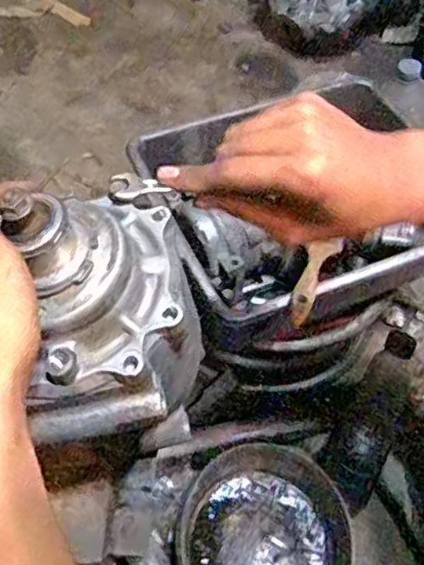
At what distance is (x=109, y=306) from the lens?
11.84 inches

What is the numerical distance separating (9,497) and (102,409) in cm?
8.1

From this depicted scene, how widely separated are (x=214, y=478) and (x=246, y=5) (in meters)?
1.129

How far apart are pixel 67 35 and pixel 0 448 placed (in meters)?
1.237

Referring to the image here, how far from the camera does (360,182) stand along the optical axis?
32.9 cm

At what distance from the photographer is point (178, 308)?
313mm

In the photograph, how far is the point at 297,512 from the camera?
0.785 metres

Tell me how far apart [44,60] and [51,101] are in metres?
0.130

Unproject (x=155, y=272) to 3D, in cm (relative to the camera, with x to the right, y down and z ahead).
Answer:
(-3.0, -0.7, 32.5)

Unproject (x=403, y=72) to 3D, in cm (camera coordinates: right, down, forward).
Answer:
(27.3, -30.0, 82.8)

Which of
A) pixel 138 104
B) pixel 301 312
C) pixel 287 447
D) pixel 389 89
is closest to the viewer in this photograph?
pixel 301 312

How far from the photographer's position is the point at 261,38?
1321mm

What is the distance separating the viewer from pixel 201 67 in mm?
1260

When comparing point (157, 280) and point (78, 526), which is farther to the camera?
point (78, 526)

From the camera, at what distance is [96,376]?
0.997ft

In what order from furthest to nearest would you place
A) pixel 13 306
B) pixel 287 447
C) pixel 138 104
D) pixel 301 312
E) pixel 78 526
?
pixel 138 104 > pixel 287 447 > pixel 301 312 > pixel 78 526 > pixel 13 306

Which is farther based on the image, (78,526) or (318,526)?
(318,526)

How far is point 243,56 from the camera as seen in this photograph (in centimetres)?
127.6

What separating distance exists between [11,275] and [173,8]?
4.292 ft

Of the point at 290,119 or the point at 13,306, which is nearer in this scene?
the point at 13,306

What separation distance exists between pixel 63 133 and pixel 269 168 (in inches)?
35.18

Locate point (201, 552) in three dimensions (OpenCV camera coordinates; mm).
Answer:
(-14, 306, 761)

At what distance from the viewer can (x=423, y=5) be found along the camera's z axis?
1229 millimetres
